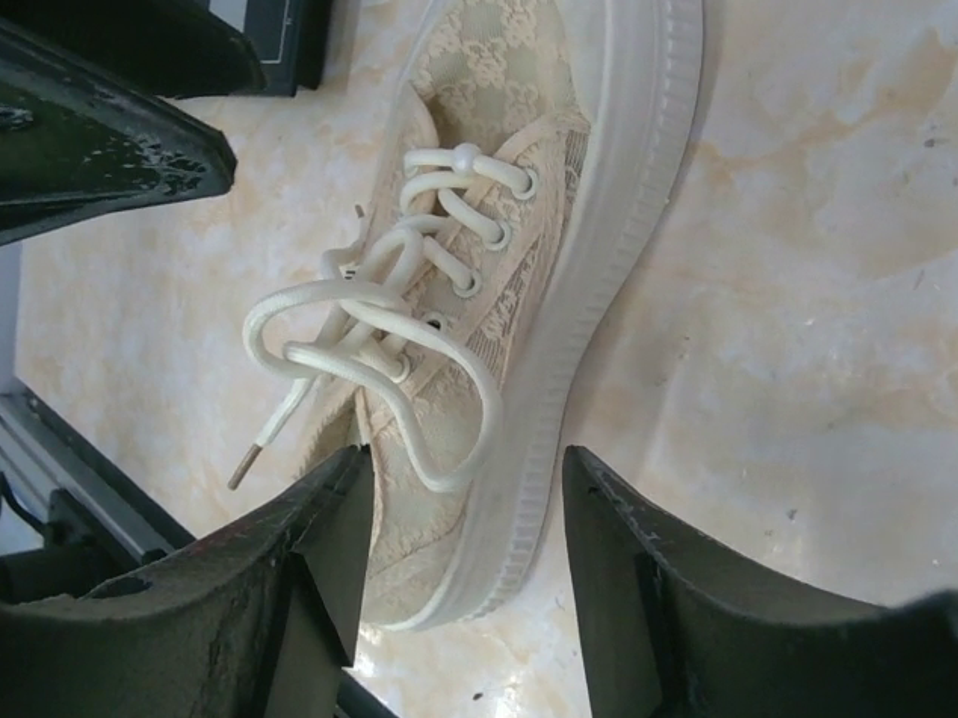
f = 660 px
**Left or right: which way must the jaws travel to line up with the sole?**
right

**Which direction, left or right, aligns the end effector with the light cream canvas sneaker?**
right

**gripper pushed 13cm where it points... still short of the sole? Write 1 for yes and 0 for no.**
0

